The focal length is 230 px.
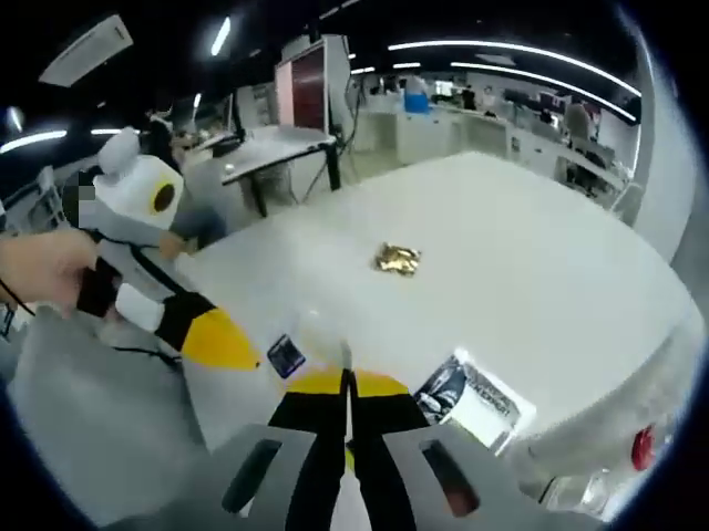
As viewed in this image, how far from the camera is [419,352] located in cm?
22.7

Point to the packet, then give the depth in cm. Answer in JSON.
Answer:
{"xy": [474, 396], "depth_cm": 17.6}

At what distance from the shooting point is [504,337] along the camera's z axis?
0.221 metres

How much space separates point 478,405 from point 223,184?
20.24 inches

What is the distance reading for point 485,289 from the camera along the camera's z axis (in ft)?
0.919

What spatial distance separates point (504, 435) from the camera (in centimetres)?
13.7

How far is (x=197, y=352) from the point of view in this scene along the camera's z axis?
4.14 inches

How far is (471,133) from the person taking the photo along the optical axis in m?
1.519

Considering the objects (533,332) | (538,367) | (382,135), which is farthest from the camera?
(382,135)

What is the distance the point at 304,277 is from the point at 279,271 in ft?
0.147

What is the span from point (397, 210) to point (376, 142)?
319.5 centimetres

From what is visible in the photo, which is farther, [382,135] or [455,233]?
[382,135]

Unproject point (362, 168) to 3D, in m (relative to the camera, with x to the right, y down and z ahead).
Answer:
(0.155, -1.235, 2.771)

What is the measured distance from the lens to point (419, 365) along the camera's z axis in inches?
8.49

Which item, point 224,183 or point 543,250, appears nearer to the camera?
point 543,250

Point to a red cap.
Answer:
[643, 448]

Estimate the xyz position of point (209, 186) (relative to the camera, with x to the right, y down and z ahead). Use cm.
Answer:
(-98.8, -56.8, 137.2)

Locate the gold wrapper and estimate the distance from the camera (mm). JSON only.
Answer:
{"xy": [396, 259], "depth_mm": 343}

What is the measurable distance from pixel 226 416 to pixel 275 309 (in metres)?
0.151

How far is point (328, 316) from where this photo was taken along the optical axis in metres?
0.275
